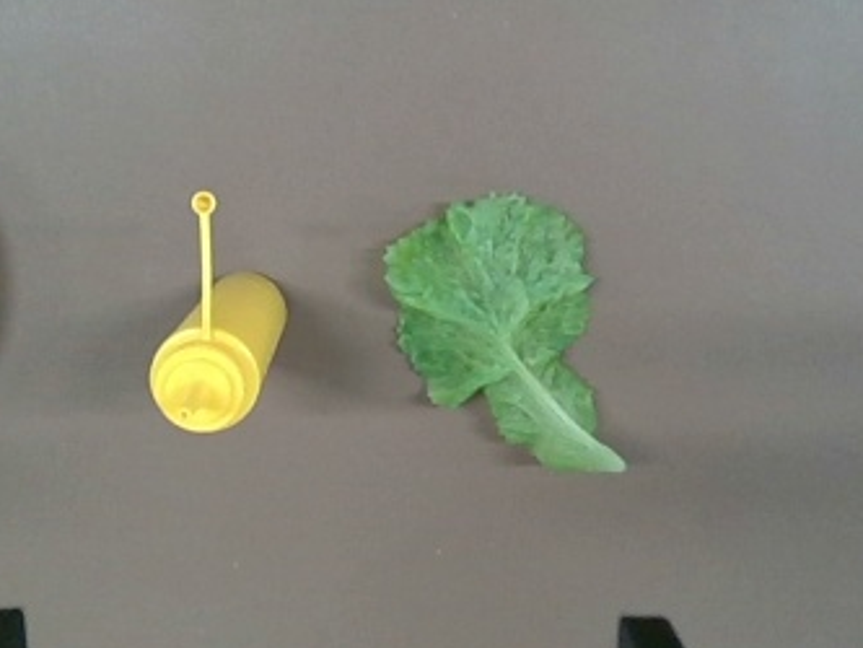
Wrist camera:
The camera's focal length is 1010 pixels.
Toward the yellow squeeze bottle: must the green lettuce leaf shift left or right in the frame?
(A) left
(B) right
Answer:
(A) left
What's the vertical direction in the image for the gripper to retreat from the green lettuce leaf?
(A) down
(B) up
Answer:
(A) down
